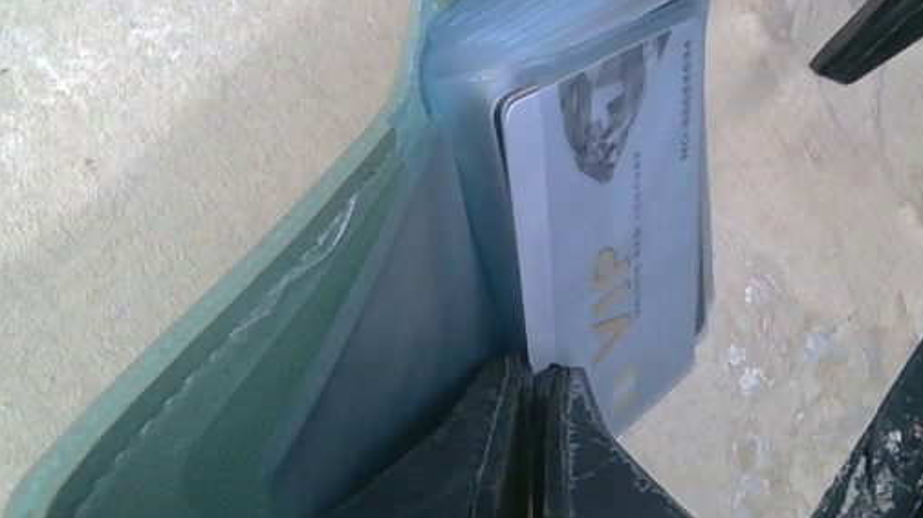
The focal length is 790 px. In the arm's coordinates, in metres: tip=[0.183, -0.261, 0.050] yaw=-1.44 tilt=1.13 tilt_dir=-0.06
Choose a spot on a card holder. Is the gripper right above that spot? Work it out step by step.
Card holder: at (325, 291)
Where the gripper would land: (482, 394)
Gap right in the image: about -0.041 m
Gap up in the image: about 0.007 m
Image right, in the arm's axes = (cos(yaw), sin(yaw)) = (cos(-1.44), sin(-1.44)) = (0.130, -0.991)
Image up, in the arm's axes = (-sin(yaw), cos(yaw)) = (0.991, 0.130)
Move = gap right * image right + gap up * image up = -0.041 * (0.130, -0.991) + 0.007 * (0.991, 0.130) = (0.002, 0.042) m
New position = tip + move = (0.183, -0.261) + (0.002, 0.042) = (0.185, -0.219) m
Length of the move = sqrt(0.002^2 + 0.042^2) = 0.042 m
Lined up (within 0.02 m)? 0.042 >= 0.02, so no
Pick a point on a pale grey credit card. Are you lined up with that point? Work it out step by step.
Pale grey credit card: at (608, 218)
Where the gripper would land: (482, 394)
Gap right in the image: about 0.008 m
Gap up in the image: about 0.029 m
Image right, in the arm's axes = (cos(yaw), sin(yaw)) = (cos(-1.44), sin(-1.44)) = (0.130, -0.991)
Image up, in the arm's axes = (-sin(yaw), cos(yaw)) = (0.991, 0.130)
Move = gap right * image right + gap up * image up = 0.008 * (0.130, -0.991) + 0.029 * (0.991, 0.130) = (0.030, -0.004) m
New position = tip + move = (0.183, -0.261) + (0.030, -0.004) = (0.213, -0.265) m
Length of the move = sqrt(0.030^2 + (-0.004)^2) = 0.030 m
Lined up (within 0.02 m)? 0.030 >= 0.02, so no
